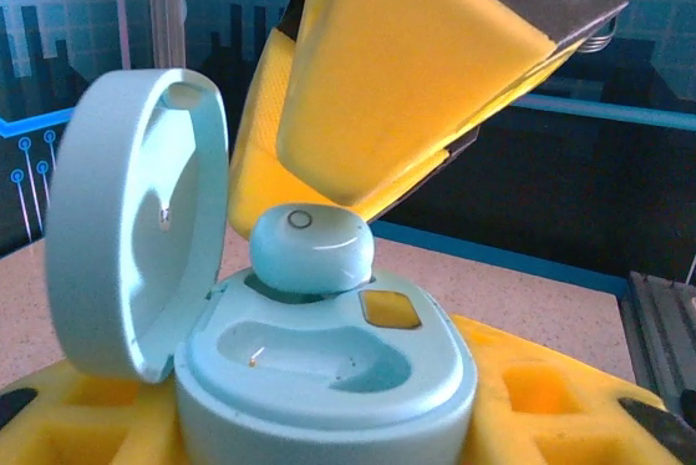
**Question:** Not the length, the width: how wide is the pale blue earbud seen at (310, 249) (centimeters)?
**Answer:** 2cm

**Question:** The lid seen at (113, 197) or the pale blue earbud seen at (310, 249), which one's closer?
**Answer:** The lid

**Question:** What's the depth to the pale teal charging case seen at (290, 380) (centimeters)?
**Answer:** 5cm

